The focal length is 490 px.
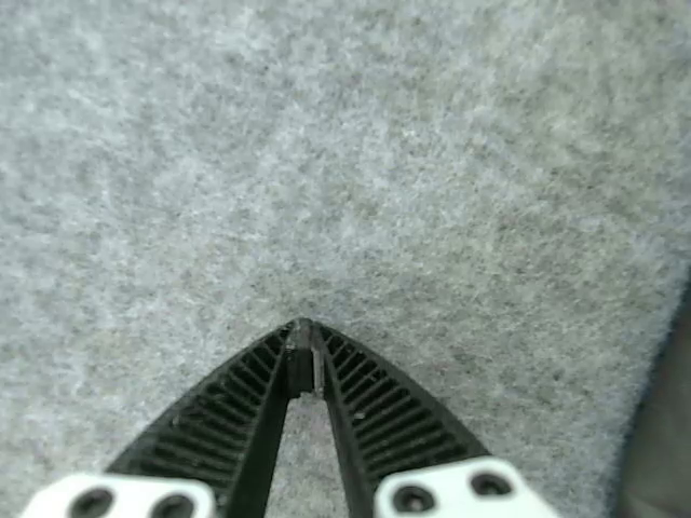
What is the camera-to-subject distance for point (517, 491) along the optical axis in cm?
7.1

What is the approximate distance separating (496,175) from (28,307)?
11.5 cm

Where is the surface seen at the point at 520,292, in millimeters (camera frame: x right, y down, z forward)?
(45, 9, 119)

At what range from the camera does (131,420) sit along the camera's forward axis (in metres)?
0.12

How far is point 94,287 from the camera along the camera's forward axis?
118 millimetres

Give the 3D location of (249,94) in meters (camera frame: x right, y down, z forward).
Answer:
(-0.019, -0.035, 0.108)

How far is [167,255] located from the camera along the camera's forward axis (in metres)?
0.12

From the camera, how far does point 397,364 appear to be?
0.12 meters

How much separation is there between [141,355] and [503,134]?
101mm

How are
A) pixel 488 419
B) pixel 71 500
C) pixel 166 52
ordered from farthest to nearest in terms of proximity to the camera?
pixel 488 419 → pixel 166 52 → pixel 71 500

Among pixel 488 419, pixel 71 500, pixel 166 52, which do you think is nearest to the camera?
pixel 71 500

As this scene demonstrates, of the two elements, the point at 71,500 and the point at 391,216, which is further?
the point at 391,216

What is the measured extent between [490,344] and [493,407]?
0.02 meters

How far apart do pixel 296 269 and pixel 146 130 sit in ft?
0.15

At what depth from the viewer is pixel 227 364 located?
4.08 inches

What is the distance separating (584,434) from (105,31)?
0.15 m

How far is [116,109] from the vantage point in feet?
0.36

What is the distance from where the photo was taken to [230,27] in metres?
0.10

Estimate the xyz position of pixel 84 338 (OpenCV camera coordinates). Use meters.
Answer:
(-0.061, 0.021, 0.120)

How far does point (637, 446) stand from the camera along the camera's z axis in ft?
0.41

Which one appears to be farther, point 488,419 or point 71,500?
point 488,419

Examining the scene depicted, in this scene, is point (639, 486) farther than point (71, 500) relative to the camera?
Yes

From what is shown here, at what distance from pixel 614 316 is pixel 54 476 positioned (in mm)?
149
